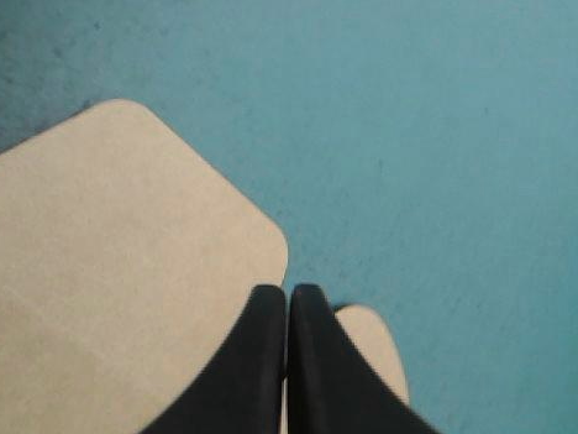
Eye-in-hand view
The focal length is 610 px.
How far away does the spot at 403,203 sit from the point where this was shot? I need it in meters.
around 0.364 meters
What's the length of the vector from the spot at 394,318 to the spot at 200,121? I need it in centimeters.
around 15.7 centimeters
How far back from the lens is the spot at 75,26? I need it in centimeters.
around 28.3 centimeters
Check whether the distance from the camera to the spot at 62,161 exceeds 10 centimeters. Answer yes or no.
yes
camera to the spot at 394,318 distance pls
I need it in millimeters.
around 356 millimeters
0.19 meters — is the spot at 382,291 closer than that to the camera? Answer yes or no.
no
